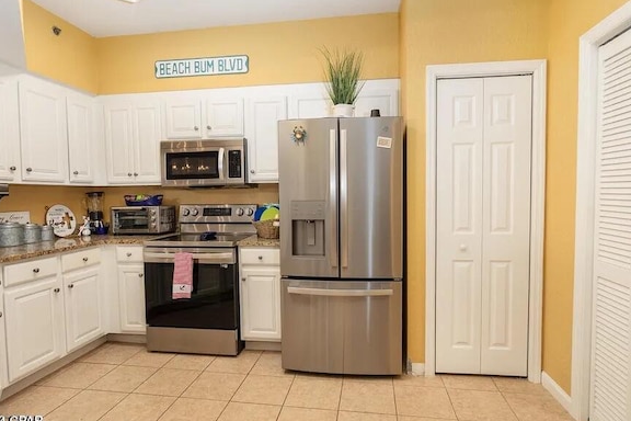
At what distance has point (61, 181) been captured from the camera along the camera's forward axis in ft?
9.15

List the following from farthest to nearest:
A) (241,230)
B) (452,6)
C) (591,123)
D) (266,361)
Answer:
(241,230)
(266,361)
(452,6)
(591,123)

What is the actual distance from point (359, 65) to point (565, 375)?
2.59 m

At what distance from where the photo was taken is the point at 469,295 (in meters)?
2.33

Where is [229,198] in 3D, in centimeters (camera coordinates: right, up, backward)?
(-81, 11, -326)

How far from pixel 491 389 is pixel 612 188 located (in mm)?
1402

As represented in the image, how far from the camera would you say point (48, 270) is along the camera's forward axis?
233 centimetres

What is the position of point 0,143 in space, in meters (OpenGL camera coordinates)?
(-2.11, 0.45, -2.32)

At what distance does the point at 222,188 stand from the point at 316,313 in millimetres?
1533

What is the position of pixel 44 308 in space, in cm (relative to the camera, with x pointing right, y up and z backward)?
(-180, -65, -230)

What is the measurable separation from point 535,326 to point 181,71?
3.45 m

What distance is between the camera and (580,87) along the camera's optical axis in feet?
6.06

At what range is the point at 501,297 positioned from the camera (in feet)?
7.59

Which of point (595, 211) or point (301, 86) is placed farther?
point (301, 86)

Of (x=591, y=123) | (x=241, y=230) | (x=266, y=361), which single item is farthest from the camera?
(x=241, y=230)

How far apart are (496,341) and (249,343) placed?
1.84 metres

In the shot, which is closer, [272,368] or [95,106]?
[272,368]

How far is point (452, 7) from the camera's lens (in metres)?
2.25

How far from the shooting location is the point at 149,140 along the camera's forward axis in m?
3.08

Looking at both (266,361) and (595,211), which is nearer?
(595,211)

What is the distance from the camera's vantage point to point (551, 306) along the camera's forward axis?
85.4 inches

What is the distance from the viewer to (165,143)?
9.77 ft

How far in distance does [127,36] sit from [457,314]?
3.67 metres
